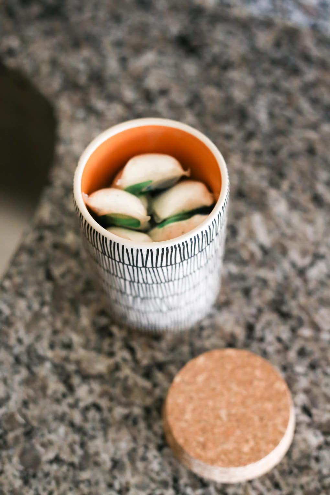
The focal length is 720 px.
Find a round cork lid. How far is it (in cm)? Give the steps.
Location: (228, 415)
Opposite edges: (202, 354), (256, 477)
Apparent size = sqrt((256 - 202)^2 + (477 - 354)^2) = 134 px
True size: about 8.1 cm
Distance from the camera = focal length * true size / apparent size = 720 * 8.1 / 134 = 43.5 cm
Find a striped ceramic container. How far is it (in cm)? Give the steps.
Location: (162, 264)
Opposite edges: (145, 118), (166, 329)
Apparent size = sqrt((166 - 145)^2 + (329 - 118)^2) = 212 px
True size: about 12.6 cm
Distance from the camera = focal length * true size / apparent size = 720 * 12.6 / 212 = 42.8 cm
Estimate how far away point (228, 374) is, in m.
0.45
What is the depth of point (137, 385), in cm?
47.6
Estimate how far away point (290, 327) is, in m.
0.49
